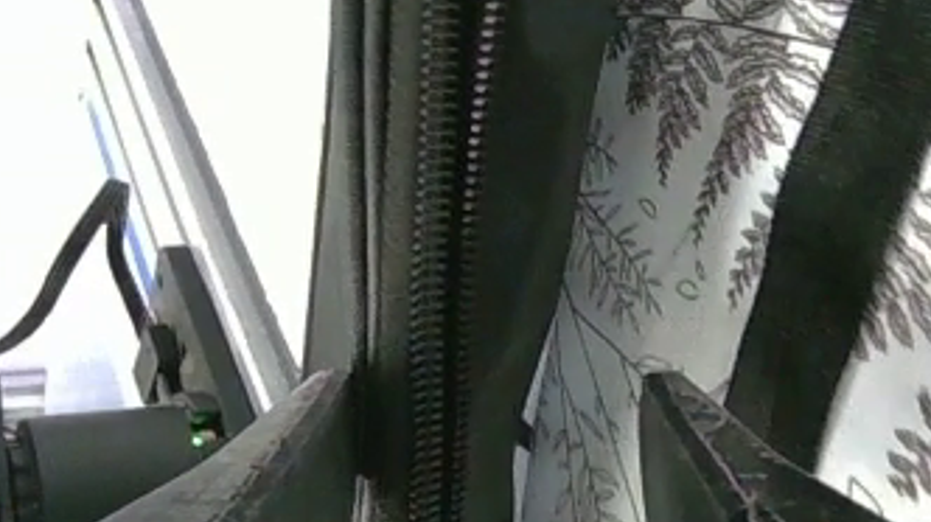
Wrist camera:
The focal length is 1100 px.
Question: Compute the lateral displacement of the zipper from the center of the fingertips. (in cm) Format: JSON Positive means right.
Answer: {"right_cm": -0.4}

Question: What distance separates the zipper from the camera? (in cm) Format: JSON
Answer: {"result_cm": 13.9}

